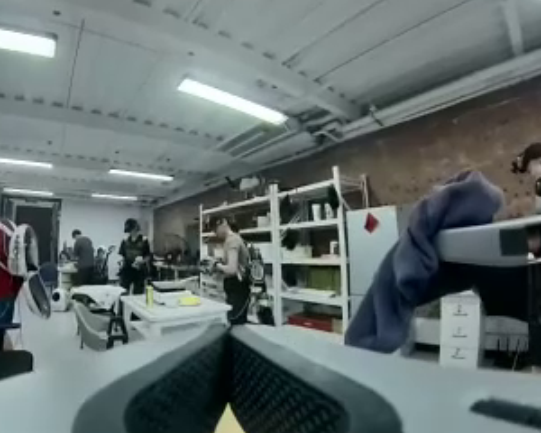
the cloth @ (422,251) distance to camera (metres) ... 0.19
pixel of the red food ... not in this picture
